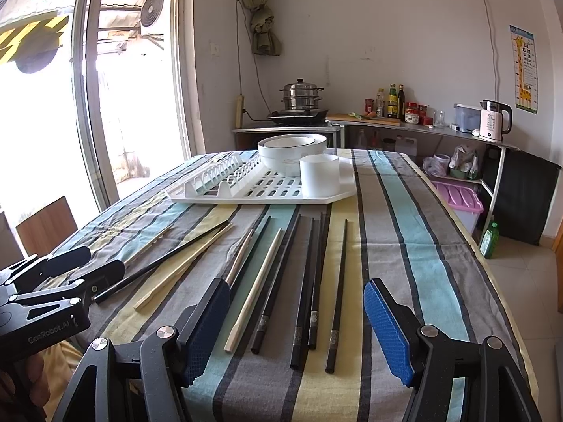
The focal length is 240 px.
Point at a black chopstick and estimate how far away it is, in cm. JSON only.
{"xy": [335, 333], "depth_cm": 18.7}
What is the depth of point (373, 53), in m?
1.378
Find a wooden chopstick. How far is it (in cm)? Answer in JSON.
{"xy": [234, 336], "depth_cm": 18.9}
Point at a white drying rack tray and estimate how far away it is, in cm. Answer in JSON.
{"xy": [238, 190], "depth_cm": 46.6}
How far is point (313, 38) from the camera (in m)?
1.467
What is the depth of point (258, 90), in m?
1.696
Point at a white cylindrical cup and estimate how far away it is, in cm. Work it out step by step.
Position in the image: (319, 169)
Opposite edges: (301, 177), (339, 174)
Size in the image = √((339 − 301)² + (177 − 174)²) = 38 px
Real size ≈ 6.4 cm
Distance from the camera = focal length × real size / size in the image = 240 × 6.4 / 38 = 40.4 cm
